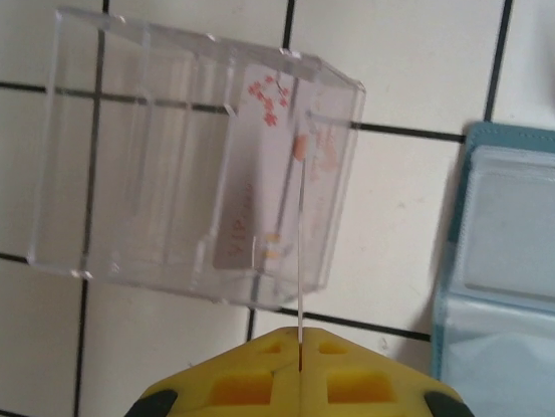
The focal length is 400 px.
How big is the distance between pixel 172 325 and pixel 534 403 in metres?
0.18

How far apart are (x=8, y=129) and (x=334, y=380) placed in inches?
9.57

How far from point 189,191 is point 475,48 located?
6.18 inches

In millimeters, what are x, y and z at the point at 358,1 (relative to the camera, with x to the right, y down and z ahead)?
(39, -99, 187)

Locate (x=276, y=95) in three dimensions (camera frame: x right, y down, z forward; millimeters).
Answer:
(0, -47, 164)

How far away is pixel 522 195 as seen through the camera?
17.5 cm

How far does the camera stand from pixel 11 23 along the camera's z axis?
0.734 feet

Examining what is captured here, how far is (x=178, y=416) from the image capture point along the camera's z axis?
58 mm

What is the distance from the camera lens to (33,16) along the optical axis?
22.1 centimetres

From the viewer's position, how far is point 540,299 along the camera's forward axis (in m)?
0.18

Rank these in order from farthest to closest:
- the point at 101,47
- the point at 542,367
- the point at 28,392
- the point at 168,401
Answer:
the point at 28,392, the point at 101,47, the point at 542,367, the point at 168,401

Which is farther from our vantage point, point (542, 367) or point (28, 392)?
point (28, 392)

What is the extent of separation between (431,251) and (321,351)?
13.4cm

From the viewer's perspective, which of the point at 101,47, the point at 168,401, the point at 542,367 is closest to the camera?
the point at 168,401

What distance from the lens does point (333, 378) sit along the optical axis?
69 millimetres

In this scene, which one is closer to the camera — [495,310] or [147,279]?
[495,310]

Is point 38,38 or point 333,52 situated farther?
point 38,38

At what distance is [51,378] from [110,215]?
11.0 centimetres

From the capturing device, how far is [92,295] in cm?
23.2

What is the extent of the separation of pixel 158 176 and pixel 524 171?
0.18 metres

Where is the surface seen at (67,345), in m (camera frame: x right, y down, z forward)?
(-0.124, 0.081, 0.239)

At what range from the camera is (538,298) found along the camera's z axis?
0.581 ft

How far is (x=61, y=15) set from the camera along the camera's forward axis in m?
0.22
